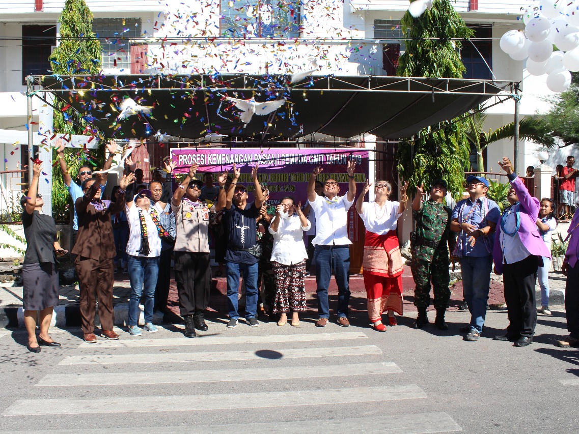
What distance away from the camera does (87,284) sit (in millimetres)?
6374

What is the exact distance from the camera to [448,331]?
6.86 meters

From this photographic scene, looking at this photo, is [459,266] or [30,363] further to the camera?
[459,266]

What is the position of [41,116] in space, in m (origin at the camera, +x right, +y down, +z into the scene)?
(-3.64, -1.48, 7.69)

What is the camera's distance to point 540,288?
8.93 m

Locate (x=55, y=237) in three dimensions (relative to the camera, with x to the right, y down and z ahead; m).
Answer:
(-2.87, 0.25, 6.44)

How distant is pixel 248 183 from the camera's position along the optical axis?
10874 millimetres

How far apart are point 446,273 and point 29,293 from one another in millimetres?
5093

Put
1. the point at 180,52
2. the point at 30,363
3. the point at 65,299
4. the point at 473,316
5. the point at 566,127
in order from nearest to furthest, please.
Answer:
the point at 30,363
the point at 473,316
the point at 65,299
the point at 180,52
the point at 566,127

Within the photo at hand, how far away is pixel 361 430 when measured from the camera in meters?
3.94

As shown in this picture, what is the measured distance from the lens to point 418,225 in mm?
6975

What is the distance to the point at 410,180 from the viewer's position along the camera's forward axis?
12.2m

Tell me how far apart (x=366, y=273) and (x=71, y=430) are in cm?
420

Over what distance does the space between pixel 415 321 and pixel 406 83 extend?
165 inches

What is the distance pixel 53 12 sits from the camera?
16.4 m

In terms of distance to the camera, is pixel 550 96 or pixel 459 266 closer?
pixel 459 266

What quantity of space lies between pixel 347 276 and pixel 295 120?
4092mm

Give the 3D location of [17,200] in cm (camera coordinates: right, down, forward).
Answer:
(-643, -38, 1235)

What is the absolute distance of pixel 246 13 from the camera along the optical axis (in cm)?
1136

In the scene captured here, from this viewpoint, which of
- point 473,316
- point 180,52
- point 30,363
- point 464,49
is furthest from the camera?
point 464,49

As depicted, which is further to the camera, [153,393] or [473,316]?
[473,316]

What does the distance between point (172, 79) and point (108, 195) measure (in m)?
7.46

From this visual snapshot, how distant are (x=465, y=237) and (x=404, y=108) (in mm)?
3778
